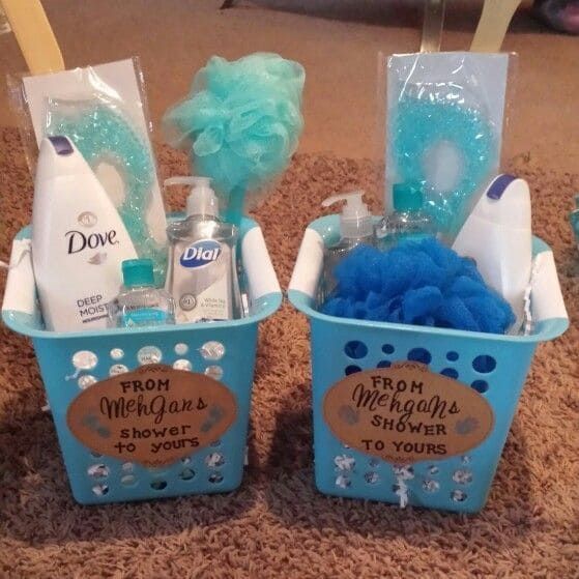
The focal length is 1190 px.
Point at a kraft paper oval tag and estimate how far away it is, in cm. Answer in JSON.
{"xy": [406, 414], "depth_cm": 110.1}
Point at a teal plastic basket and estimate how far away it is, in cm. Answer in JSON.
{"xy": [440, 356], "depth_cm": 106.6}
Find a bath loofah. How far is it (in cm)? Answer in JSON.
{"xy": [416, 289], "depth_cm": 106.6}
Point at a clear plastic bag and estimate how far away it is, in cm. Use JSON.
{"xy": [100, 140], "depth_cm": 121.9}
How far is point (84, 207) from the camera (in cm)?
114.6
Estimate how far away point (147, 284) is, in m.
1.127
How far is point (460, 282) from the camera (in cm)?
107.0
